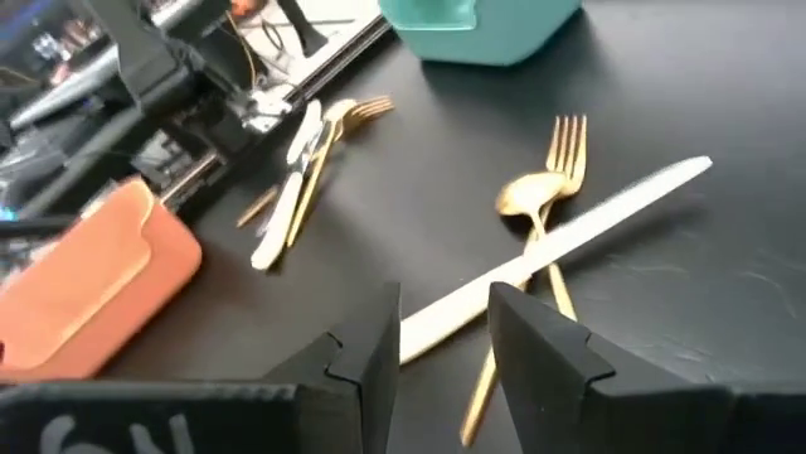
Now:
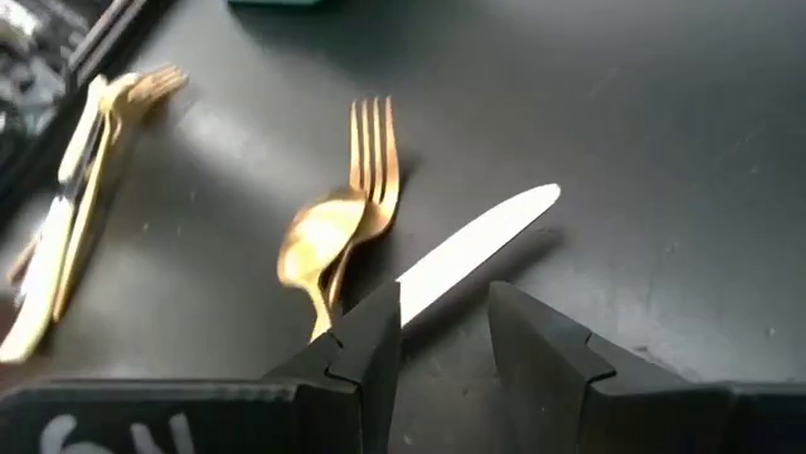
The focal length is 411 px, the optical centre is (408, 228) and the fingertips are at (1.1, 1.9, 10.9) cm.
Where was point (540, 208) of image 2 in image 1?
[692, 174]
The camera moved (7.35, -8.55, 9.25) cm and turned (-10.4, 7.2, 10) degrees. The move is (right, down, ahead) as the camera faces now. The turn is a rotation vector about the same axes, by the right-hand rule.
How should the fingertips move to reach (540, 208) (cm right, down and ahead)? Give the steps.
Same point in image 1: (692, 174)
Lens distortion: small
Corrected for the turn = (692, 174) rotated by (10.4, -7.2, -10) degrees = (614, 59)
Disparity in y = 59 - 208 = -149 px
Pixels from centre = 59 - 228 = -169 px
Depth = (focal length * move down - pixels from centre * move ahead) / disparity = (411 * (-8.55) - (-169) * 9.25) / (-149) = (-3514.05 - (-1563.25)) / (-149) = -1950.8 / (-149) = 13.1 cm
Right of the camera = (x - centre x) * depth / focal length = (540 - 408) * 13.1 / 411 = 4.2 cm
Down from the camera = (y - centre y) * depth / focal length = (208 - 228) * 13.1 / 411 = -0.6 cm
From the fingertips = (right, down, depth) - fingertips = (4.2, -0.6, 13.1) - (1.1, 1.9, 10.9) = (3.1, -2.5, 2.2) cm
Is that point where the fingertips would close? no
